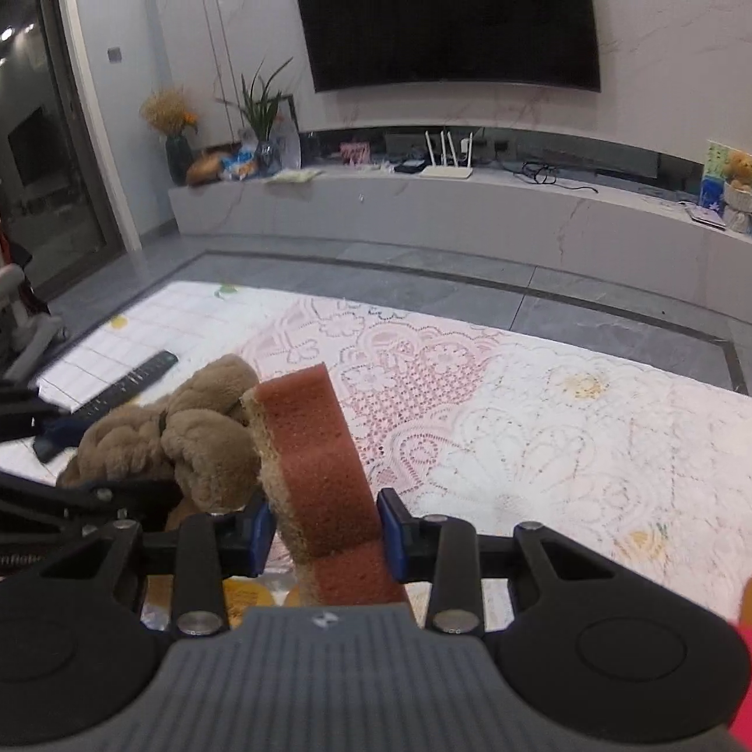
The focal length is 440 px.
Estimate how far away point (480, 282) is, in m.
1.435
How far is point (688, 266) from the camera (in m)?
1.084
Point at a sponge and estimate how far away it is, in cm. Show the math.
Pixel: (314, 480)
Edges: (274, 512), (366, 481)
Apparent size = √((366 - 274)² + (512 - 481)²) = 97 px
Actual size ≈ 2.7 cm
Depth = focal length · actual size / apparent size = 440 · 2.7 / 97 = 12.2 cm
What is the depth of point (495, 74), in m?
1.193
